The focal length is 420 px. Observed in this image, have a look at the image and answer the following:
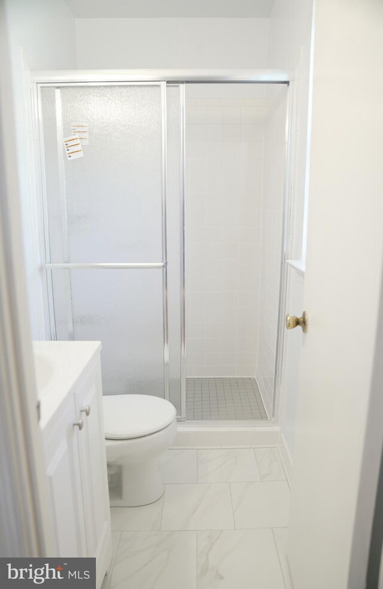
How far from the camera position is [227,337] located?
334 cm

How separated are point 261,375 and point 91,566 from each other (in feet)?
6.86

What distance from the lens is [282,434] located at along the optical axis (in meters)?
2.33

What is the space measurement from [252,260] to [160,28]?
174 cm

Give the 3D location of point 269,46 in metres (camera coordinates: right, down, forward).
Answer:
(0.53, -1.68, 2.84)

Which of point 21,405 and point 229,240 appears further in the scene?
point 229,240

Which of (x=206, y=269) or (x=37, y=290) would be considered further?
(x=206, y=269)

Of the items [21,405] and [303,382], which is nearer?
[21,405]

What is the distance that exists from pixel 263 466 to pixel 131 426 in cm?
81

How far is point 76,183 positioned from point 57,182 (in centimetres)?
10

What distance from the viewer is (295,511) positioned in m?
1.42

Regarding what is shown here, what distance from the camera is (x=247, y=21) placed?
2.86m

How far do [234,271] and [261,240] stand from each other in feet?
1.00

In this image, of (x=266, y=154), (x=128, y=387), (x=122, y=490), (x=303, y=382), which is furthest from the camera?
(x=266, y=154)

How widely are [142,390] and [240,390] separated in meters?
0.95

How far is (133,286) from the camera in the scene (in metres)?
2.30

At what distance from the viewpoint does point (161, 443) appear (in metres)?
1.88

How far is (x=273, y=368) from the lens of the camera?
2529 mm

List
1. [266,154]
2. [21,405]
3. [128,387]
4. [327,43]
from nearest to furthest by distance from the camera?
[21,405]
[327,43]
[128,387]
[266,154]

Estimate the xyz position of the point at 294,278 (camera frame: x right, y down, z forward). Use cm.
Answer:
(52, -8, 210)

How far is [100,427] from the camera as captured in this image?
4.87 feet

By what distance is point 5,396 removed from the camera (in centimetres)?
63

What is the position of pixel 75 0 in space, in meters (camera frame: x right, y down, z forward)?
(-0.72, -1.83, 2.61)
